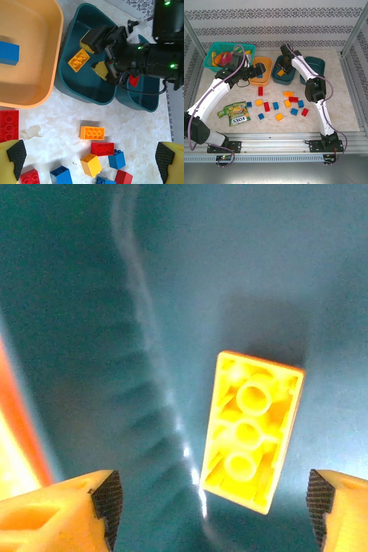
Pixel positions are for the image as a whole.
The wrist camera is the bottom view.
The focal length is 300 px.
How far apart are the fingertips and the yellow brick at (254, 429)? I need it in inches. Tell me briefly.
Distance from the claw tips to the yellow brick at (254, 429) is estimated at 1.4 in.
